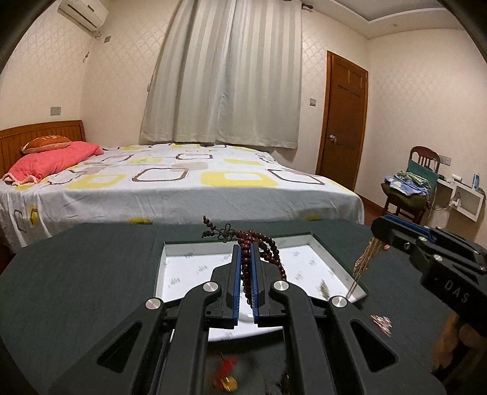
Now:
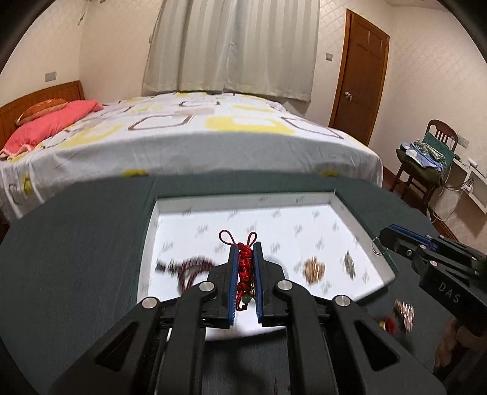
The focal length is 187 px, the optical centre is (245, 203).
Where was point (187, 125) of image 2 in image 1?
[185, 180]
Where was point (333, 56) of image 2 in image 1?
[316, 100]
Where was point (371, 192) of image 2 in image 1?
[350, 230]
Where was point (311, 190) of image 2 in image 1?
[291, 234]
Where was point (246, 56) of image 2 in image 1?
[235, 107]
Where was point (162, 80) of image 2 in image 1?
[158, 130]
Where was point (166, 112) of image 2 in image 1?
[165, 164]
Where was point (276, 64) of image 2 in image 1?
[263, 115]
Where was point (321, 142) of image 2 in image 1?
[302, 191]
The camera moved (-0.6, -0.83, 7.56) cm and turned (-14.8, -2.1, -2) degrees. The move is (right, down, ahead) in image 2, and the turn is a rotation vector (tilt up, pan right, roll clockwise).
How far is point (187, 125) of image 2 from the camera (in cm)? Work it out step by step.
In image 1: (185, 180)
Lens distortion: too large to triangulate
Depth ≈ 50.3 cm
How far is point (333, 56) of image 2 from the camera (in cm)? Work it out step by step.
In image 1: (316, 100)
Lens distortion: too large to triangulate
Depth ≈ 141.2 cm
